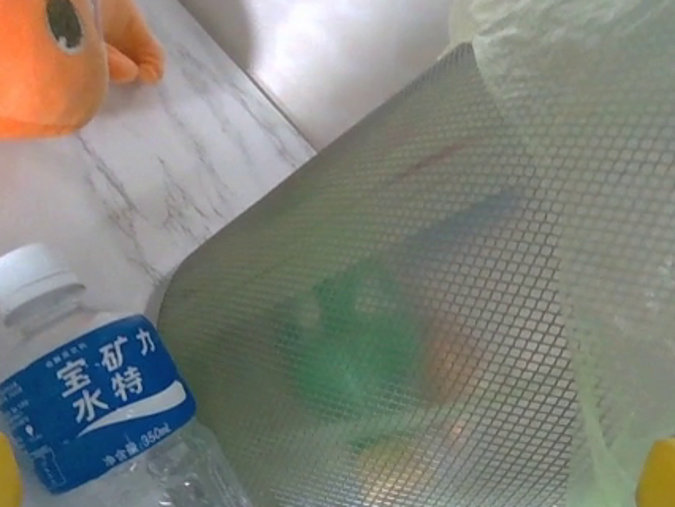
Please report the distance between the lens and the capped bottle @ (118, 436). 21.1 centimetres
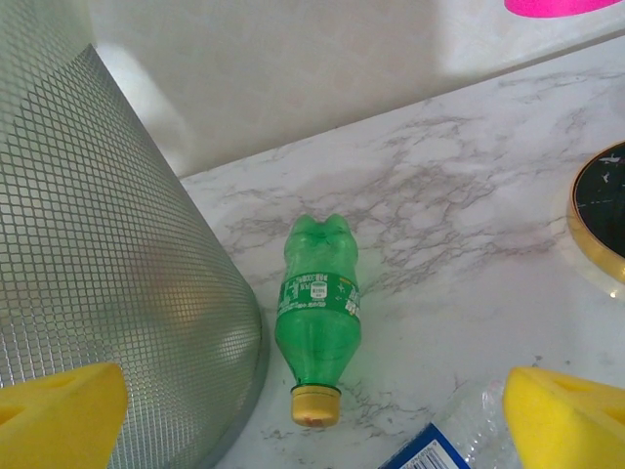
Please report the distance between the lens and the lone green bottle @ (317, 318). 25.3 centimetres
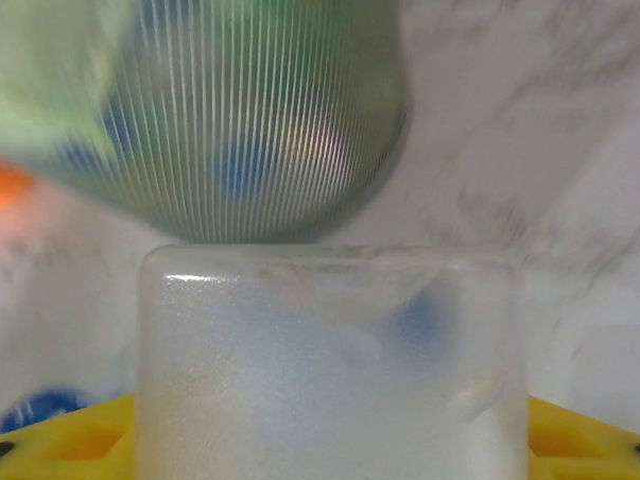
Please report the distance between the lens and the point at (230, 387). 6.6 centimetres
